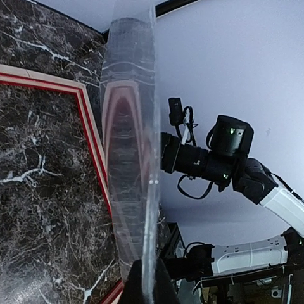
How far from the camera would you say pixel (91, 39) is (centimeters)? 56.5
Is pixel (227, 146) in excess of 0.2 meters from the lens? Yes.
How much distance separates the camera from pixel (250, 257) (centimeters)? 45.0
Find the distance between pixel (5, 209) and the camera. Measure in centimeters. 22.6
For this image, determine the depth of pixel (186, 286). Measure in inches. 26.2
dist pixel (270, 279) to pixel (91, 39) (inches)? 41.3
